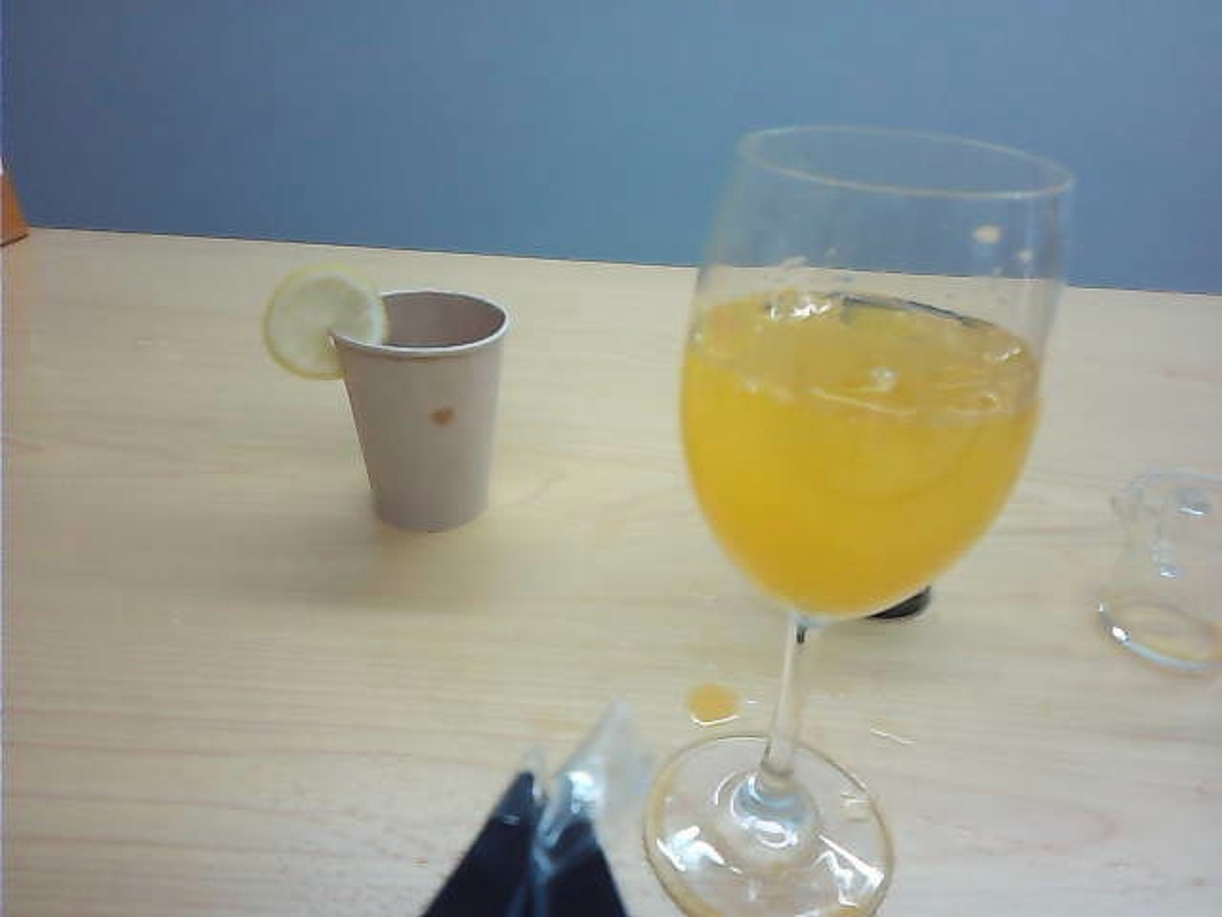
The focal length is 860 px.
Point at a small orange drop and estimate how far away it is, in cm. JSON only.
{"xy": [711, 705], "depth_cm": 31.6}
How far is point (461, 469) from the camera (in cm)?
38.8
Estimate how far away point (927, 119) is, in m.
0.712
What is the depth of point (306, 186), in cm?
75.2
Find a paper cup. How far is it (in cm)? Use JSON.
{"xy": [430, 405], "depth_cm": 36.2}
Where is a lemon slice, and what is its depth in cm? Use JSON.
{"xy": [316, 321], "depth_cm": 35.1}
